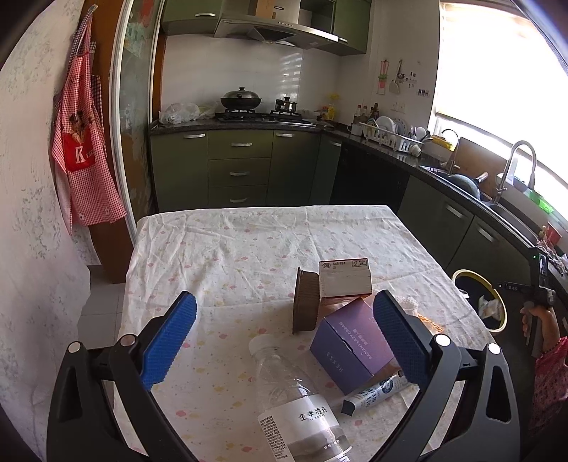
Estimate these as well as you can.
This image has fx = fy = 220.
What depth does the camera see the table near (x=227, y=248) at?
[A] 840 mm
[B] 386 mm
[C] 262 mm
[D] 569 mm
B

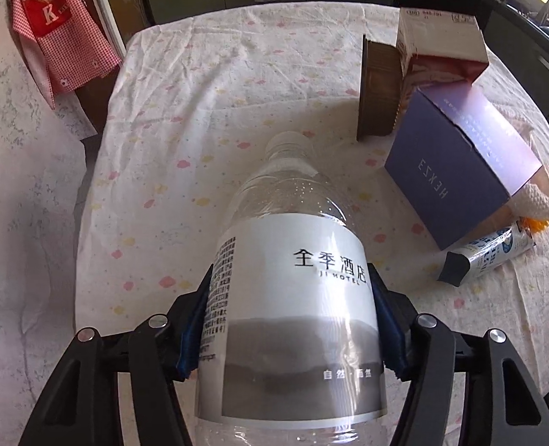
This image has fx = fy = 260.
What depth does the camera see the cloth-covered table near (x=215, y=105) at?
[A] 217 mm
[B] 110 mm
A

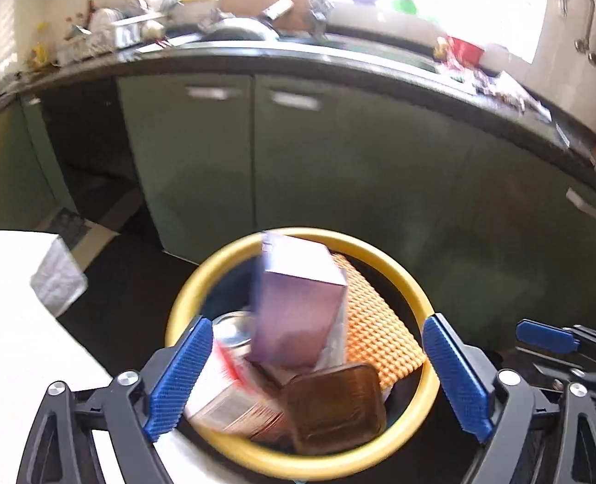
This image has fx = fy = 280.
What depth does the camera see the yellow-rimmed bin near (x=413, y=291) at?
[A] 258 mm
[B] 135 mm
A

